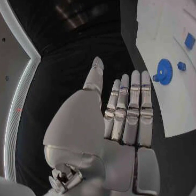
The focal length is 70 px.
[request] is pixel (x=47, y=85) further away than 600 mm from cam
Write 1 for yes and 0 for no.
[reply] 1
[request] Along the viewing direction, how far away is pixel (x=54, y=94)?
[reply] 866 mm.
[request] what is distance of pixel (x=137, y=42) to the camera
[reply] Estimated at 313 mm.
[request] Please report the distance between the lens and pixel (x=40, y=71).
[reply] Its depth is about 1169 mm.
